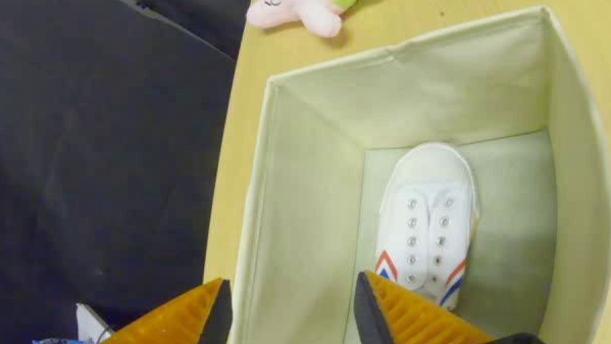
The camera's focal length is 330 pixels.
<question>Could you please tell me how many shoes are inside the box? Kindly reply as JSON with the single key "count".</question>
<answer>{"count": 1}</answer>
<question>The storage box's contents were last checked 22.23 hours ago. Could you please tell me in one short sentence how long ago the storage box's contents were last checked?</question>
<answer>The storage box's contents were last checked 22.23 hours ago.</answer>
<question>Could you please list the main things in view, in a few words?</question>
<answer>Fabric box, white shoe, pink soft toy, wooden table, gripper fingers</answer>
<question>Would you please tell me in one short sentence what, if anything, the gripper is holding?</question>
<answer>The gripper does not appear to be holding anything.</answer>
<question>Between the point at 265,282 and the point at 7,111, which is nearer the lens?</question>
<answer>It's the point at 265,282.</answer>
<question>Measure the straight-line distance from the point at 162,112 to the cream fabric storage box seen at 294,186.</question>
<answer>Somewhere around 65.1 centimetres.</answer>
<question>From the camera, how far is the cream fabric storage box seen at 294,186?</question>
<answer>Roughly 24.3 centimetres from the viewpoint.</answer>
